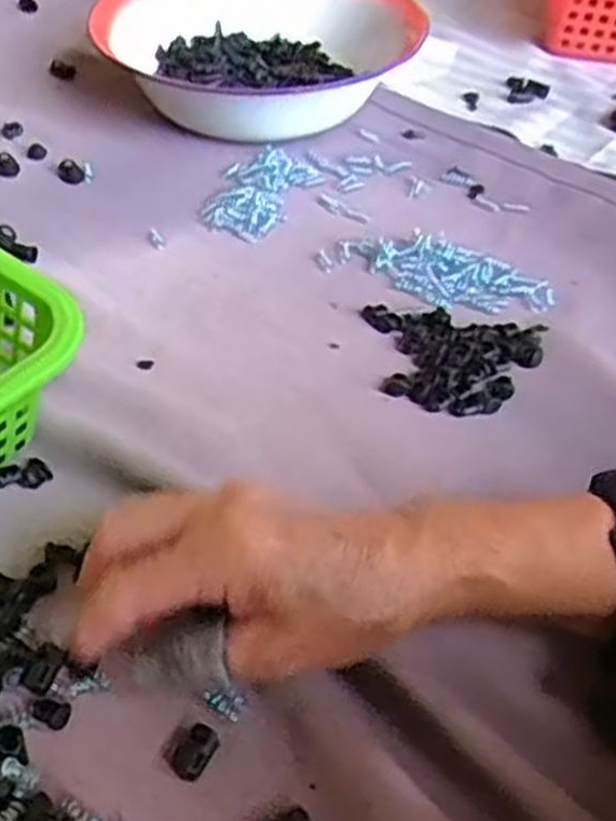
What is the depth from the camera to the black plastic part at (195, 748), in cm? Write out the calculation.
Edge pixels: (207, 724), (177, 777)
True size across the line of sight: about 2.4 cm
Apparent size = sqrt((207 - 177)^2 + (777 - 724)^2) = 61 px
Focal length: about 850 px
Distance = focal length * true size / apparent size = 850 * 2.4 / 61 = 33.4 cm
